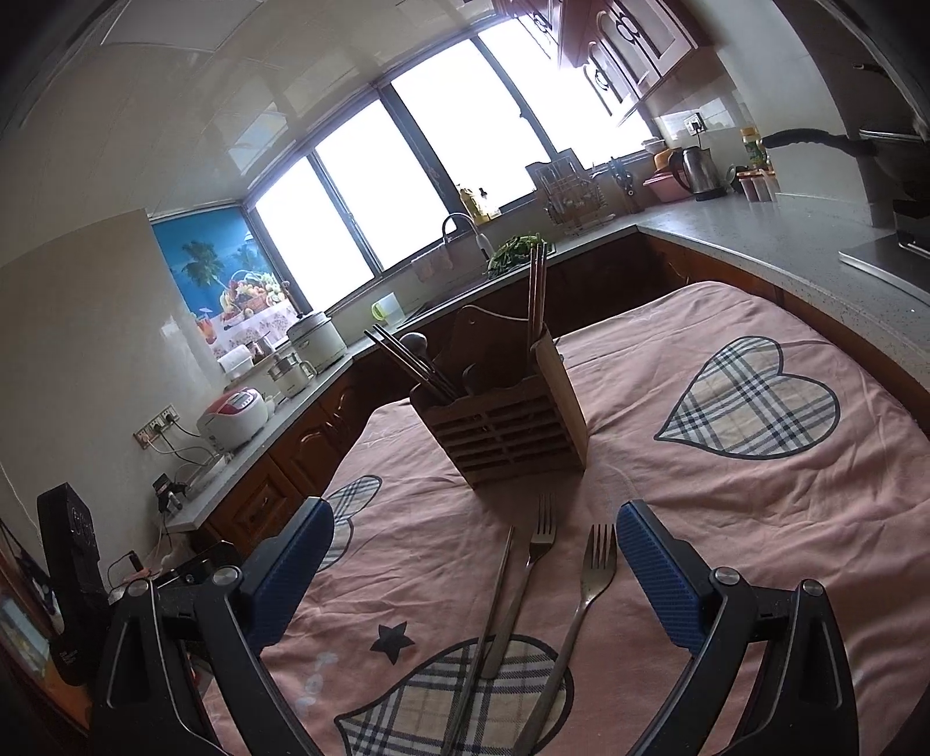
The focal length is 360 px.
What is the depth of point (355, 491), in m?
0.541
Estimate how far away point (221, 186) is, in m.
1.642
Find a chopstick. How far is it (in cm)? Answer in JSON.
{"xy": [463, 704], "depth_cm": 18.3}
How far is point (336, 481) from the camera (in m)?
0.613
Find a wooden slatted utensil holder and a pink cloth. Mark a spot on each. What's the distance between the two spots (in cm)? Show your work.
Wooden slatted utensil holder: at (528, 426), depth ≈ 33.9 cm
Pink cloth: at (437, 570), depth ≈ 32.1 cm
Gap across the image ≈ 16.6 cm
Depth gap = 33.9 - 32.1 = 1.8 cm
Distance = sqrt(gap across the image^2 + depth gap^2) = sqrt(16.6^2 + 1.8^2) = 16.7 cm
